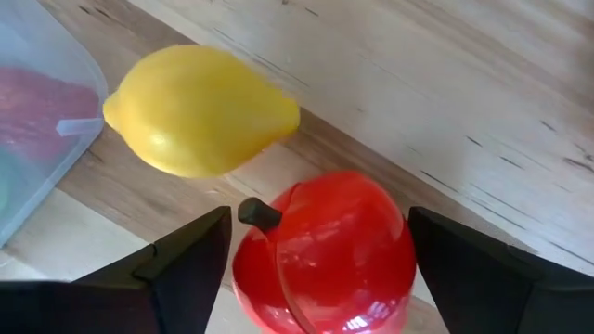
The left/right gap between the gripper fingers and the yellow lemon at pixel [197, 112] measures 0.04 m to the left.
